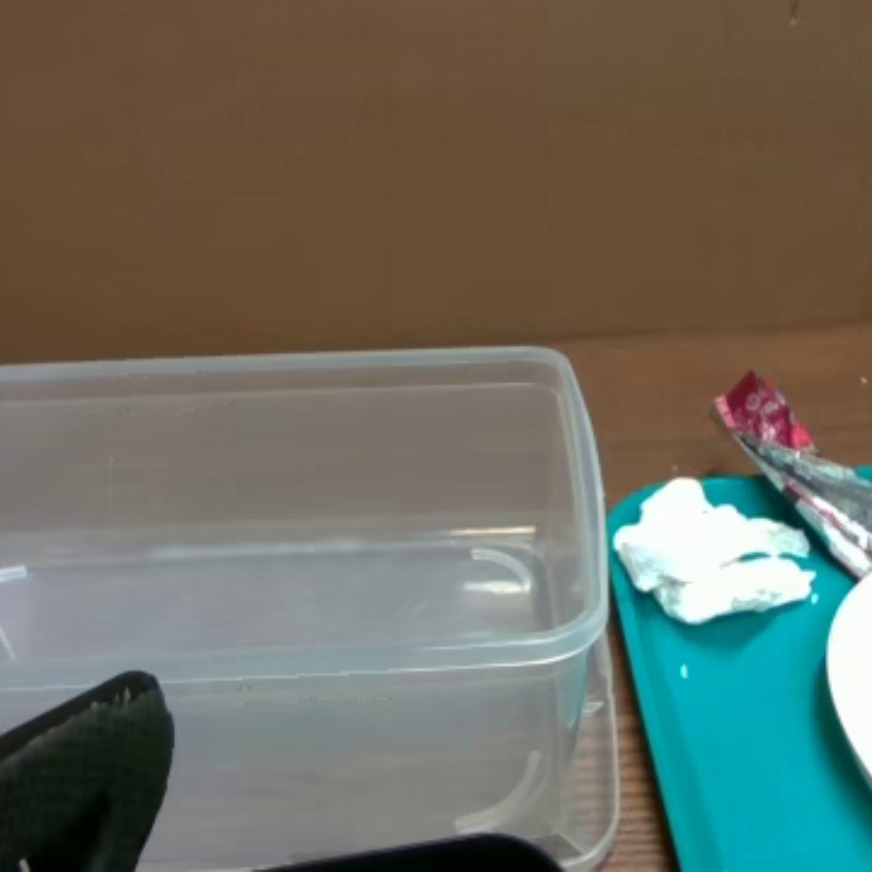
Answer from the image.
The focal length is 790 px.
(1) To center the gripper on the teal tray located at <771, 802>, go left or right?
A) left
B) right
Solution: B) right
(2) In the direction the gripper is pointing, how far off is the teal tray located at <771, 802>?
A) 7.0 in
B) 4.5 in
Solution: B) 4.5 in
